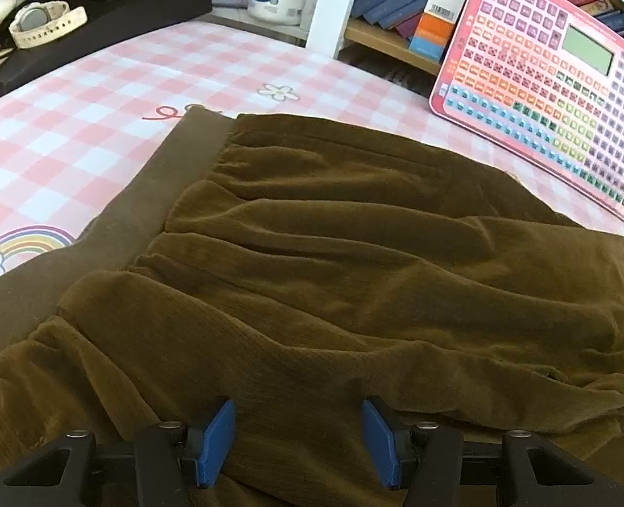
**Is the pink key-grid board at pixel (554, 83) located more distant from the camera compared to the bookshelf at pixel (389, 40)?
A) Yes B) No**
B) No

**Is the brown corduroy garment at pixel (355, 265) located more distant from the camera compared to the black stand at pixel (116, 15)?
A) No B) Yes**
A) No

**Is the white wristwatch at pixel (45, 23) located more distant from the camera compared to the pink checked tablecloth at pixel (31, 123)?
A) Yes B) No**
A) Yes

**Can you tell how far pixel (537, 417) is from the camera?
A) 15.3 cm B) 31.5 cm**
A) 15.3 cm

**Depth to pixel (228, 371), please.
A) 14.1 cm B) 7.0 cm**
A) 14.1 cm

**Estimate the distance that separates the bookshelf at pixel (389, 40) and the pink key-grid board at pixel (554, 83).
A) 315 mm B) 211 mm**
B) 211 mm

